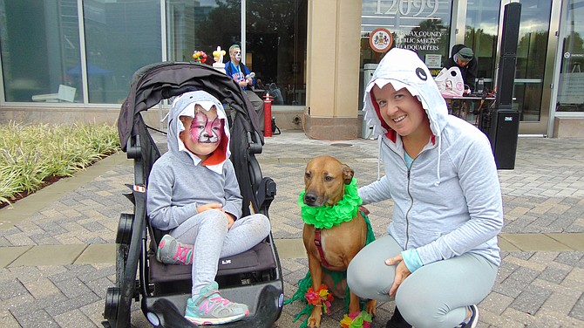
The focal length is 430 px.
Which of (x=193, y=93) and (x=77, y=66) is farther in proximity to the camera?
(x=77, y=66)

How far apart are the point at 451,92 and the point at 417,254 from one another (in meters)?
6.15

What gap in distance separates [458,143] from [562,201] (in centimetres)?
381

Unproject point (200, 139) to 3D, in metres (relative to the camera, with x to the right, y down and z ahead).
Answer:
(-0.54, -0.15, 2.53)

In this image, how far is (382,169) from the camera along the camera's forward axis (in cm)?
636

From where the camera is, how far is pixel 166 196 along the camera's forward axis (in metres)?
2.49

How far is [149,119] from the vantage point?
10.3 metres

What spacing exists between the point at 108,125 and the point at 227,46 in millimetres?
3433

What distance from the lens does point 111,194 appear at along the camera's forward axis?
205 inches

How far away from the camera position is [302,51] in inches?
432

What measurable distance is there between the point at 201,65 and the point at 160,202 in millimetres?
1115

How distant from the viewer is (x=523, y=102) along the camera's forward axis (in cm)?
1072

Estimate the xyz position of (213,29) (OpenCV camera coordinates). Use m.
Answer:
(-1.96, -3.38, 10.69)

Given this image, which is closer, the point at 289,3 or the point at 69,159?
the point at 69,159

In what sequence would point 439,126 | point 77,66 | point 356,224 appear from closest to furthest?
point 439,126, point 356,224, point 77,66

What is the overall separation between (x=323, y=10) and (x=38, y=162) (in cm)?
620

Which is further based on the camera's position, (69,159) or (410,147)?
(69,159)

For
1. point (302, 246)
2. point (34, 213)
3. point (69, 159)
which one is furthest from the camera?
point (69, 159)

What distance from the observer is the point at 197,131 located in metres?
2.54

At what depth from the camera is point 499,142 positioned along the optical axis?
6551mm

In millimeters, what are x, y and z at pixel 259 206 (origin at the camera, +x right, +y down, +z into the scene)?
(-204, 264, 2664)

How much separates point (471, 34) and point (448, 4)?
3.01ft

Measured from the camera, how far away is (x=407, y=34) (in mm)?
10547
